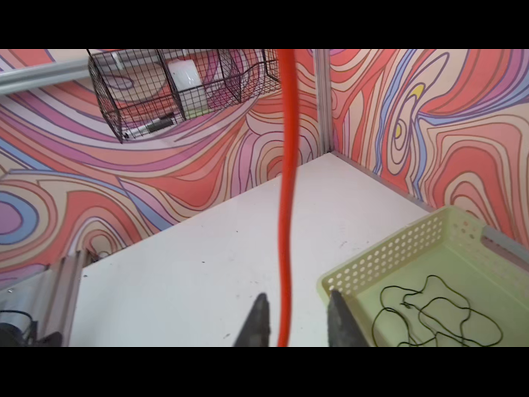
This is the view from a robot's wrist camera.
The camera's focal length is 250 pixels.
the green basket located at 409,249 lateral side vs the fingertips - Right.
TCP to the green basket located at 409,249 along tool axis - 27.0 centimetres.
